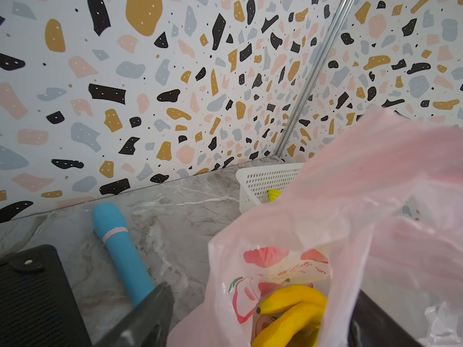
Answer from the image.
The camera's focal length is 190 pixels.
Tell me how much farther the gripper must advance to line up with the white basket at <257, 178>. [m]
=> 0.412
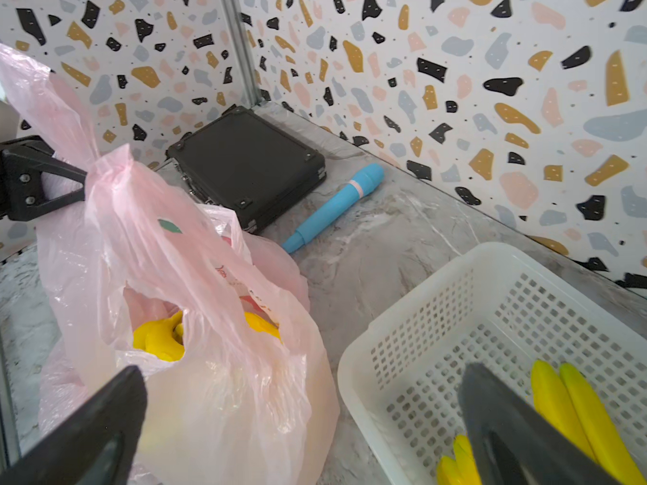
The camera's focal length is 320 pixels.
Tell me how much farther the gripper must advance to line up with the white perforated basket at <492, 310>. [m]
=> 0.257
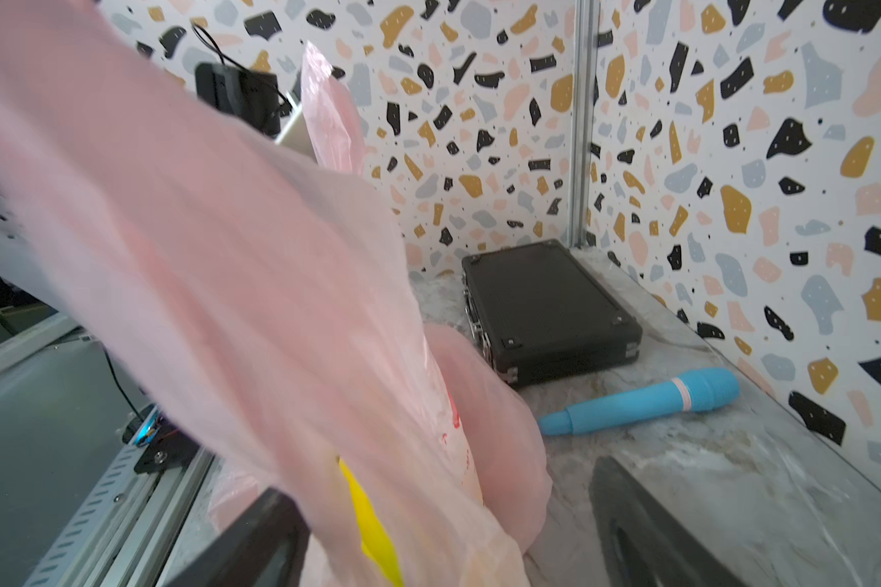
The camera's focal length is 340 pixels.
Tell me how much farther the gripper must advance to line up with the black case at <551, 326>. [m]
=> 0.341
